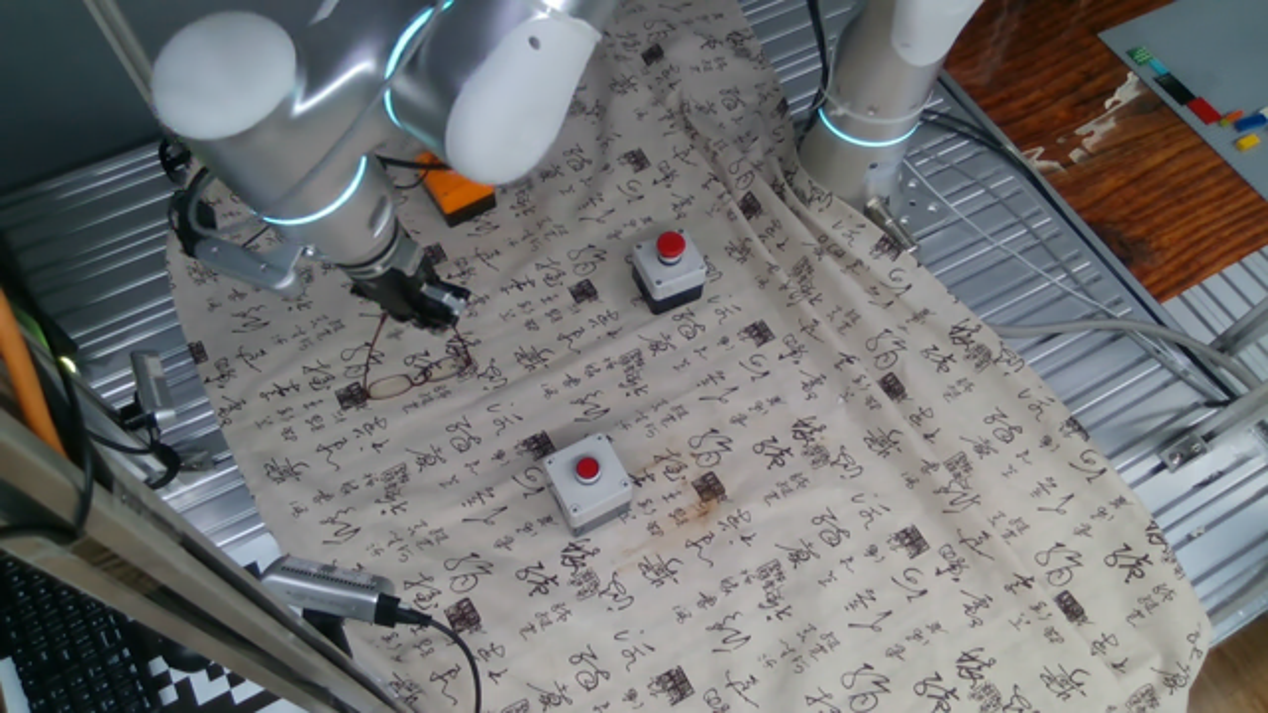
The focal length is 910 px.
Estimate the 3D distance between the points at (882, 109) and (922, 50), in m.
0.089
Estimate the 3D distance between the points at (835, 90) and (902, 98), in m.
0.077
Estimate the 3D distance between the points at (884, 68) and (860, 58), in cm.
2.9
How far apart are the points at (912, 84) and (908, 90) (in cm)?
0.9
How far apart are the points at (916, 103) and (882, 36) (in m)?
0.118
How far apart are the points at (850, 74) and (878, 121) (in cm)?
6.8
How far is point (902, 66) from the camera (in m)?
0.969
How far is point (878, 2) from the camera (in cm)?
91.7
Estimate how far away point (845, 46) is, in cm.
100.4
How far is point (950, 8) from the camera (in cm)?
90.5
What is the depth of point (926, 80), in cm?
100.4
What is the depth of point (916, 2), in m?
0.879
